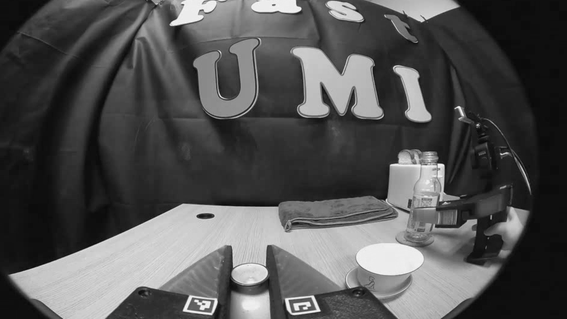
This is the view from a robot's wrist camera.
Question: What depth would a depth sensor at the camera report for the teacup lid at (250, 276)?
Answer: 90 millimetres from the camera.

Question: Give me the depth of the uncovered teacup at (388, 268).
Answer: Roughly 148 millimetres.

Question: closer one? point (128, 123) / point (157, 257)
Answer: Point (157, 257) is in front.

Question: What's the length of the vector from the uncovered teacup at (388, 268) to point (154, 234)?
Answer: 433 millimetres

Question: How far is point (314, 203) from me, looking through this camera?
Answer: Maybe 615 millimetres.

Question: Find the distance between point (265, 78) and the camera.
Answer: I'd estimate 639 millimetres.

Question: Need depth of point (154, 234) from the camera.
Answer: Maybe 324 millimetres.

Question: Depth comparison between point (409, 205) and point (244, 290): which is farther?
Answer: Point (409, 205) is more distant.

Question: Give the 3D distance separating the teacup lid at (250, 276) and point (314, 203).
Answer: Approximately 545 millimetres.

